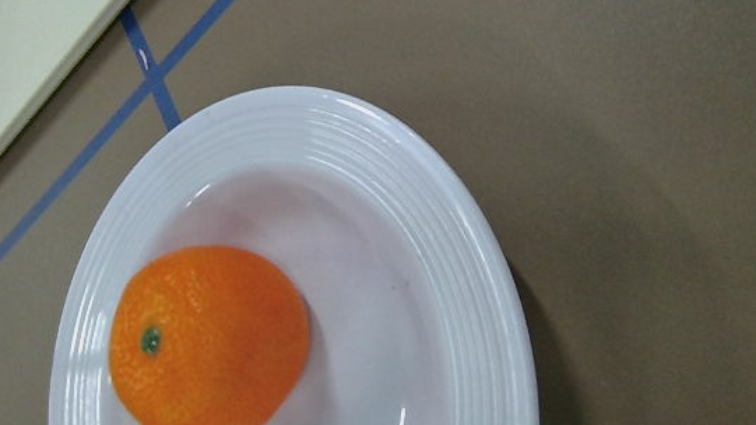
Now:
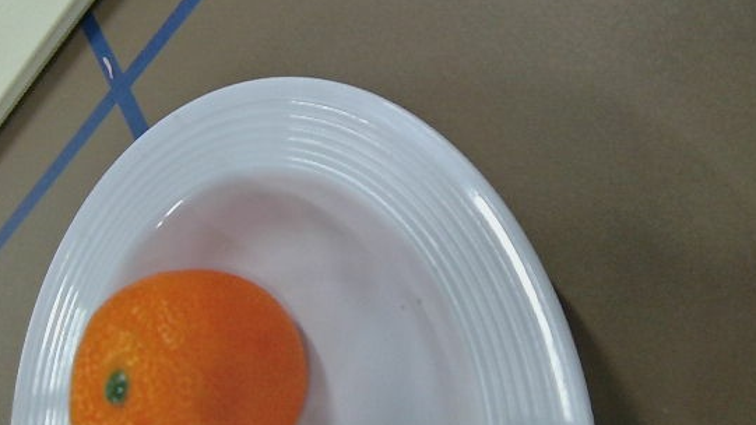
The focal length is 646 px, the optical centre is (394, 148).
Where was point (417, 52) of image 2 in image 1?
[418, 68]
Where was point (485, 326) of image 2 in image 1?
[457, 307]
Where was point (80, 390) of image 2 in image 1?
[119, 342]
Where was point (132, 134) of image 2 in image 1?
[164, 122]
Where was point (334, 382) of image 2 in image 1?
[332, 348]
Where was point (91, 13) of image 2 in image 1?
[129, 8]
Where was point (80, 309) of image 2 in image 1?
[116, 274]
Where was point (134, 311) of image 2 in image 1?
[167, 278]
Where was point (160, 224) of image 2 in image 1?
[189, 204]
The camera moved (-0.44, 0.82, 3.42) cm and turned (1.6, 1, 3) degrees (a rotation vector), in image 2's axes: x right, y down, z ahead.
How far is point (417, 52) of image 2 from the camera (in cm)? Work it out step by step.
Match in image 1: (418, 68)
Lens distortion: small
Corrected for the turn = (418, 68) rotated by (-1.6, -1, -3) degrees = (403, 85)
Parallax in y = 85 - 52 = 33 px
Pixels from centre = 85 - 148 = -63 px
Depth = (focal length * move down - pixels from centre * move ahead) / parallax = (646 * 0.82 - (-63) * 3.42) / 33 = (529.72 - (-215.46)) / 33 = 745.18 / 33 = 22.6 cm
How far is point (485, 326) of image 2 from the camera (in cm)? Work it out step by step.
Match in image 1: (457, 307)
Lens distortion: small
Corrected for the turn = (457, 307) rotated by (-1.6, -1, -3) degrees = (455, 323)
Parallax in x = 455 - 485 = -30 px
Pixels from centre = 455 - 394 = 61 px
Depth = (focal length * move right - pixels from centre * move ahead) / parallax = (646 * (-0.44) - 61 * 3.42) / (-30) = (-284.24 - 208.62) / (-30) = -492.86 / (-30) = 16.4 cm
